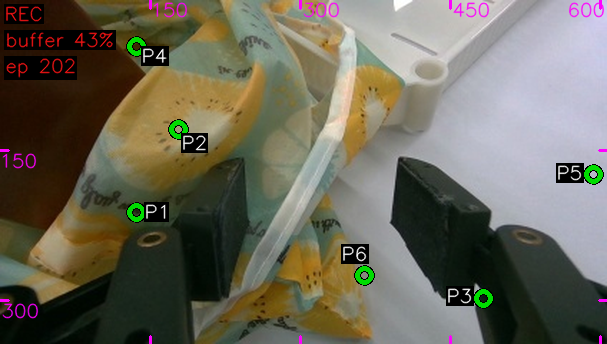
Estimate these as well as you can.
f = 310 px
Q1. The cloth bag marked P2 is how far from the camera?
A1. 0.080 m

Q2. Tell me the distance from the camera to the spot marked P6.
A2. 0.141 m

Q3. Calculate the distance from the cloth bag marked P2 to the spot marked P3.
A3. 0.085 m

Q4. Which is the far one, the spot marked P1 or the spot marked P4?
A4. the spot marked P4

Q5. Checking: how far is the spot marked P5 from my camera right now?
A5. 0.145 m

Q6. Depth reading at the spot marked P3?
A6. 0.072 m

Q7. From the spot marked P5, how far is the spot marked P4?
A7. 0.297 m

